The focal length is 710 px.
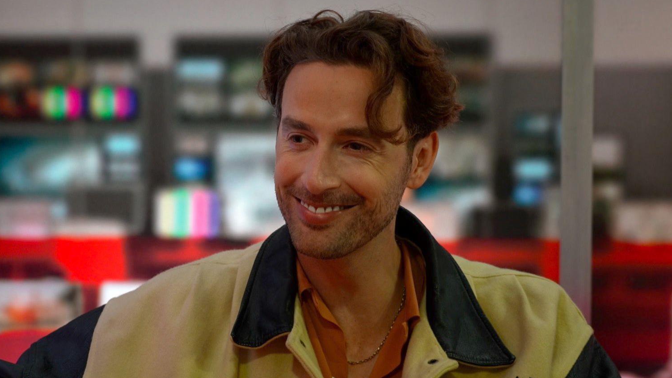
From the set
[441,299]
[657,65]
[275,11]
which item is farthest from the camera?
[275,11]

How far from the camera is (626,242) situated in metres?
2.99

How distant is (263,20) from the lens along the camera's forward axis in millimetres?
3417

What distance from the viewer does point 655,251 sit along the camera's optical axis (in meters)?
3.01

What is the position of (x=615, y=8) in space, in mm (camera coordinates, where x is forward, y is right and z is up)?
(2717, 1066, 686)

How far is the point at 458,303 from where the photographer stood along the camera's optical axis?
1.65m

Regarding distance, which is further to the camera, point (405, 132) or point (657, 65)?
point (657, 65)

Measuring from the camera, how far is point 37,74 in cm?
352

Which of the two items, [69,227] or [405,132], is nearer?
[405,132]

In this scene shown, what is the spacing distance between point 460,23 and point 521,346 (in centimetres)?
223

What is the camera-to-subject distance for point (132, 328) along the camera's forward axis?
1600 mm

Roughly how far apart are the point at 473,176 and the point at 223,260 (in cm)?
211

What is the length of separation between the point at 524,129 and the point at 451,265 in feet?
6.43

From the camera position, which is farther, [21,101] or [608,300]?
[21,101]

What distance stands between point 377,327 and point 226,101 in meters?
2.04

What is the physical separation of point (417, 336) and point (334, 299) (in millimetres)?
213

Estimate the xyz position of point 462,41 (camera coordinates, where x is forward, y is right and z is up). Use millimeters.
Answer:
(3519, 627, 726)

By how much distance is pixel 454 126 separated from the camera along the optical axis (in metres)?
3.53

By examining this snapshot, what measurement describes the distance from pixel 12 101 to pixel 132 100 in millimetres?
603

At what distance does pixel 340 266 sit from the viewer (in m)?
1.63

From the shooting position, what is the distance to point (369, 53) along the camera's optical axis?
5.22ft

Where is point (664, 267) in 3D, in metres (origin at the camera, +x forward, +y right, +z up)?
(2.99, 1.38, -0.33)

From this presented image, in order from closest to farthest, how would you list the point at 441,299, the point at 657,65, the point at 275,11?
the point at 441,299, the point at 657,65, the point at 275,11
